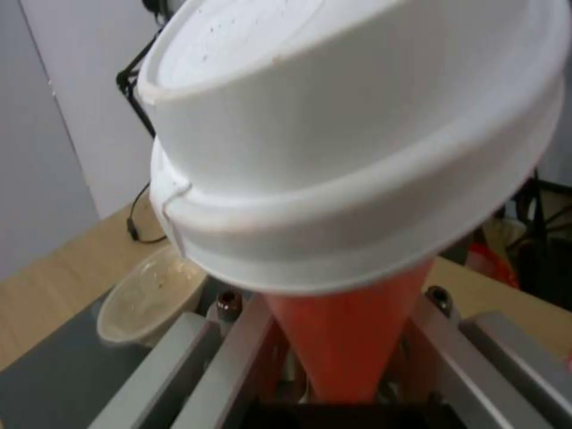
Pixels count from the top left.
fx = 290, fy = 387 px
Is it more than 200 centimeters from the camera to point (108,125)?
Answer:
No.
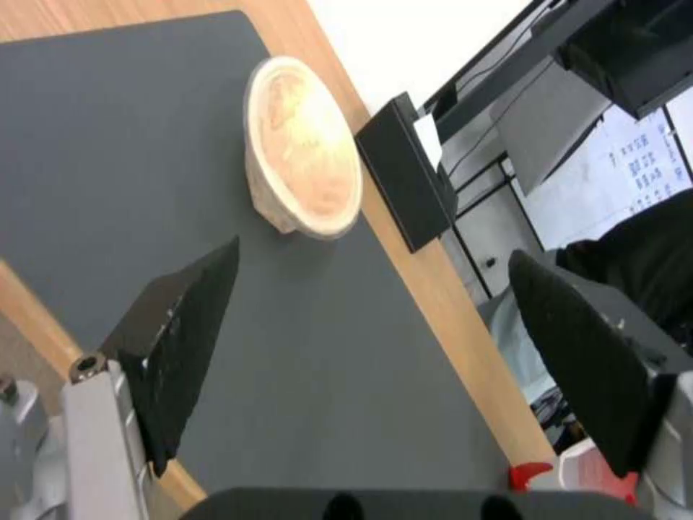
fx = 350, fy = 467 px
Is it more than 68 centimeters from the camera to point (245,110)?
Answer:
No.
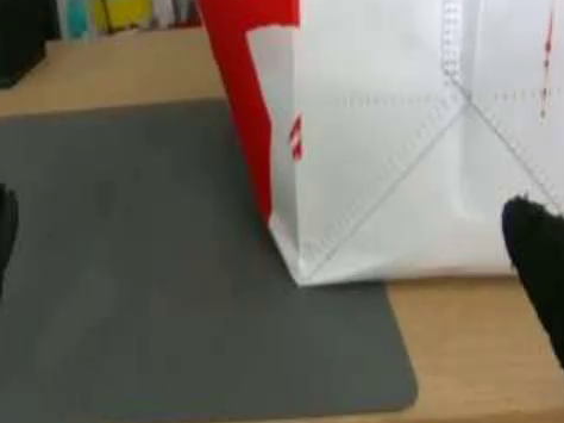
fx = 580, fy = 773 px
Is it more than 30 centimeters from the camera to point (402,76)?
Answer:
Yes.
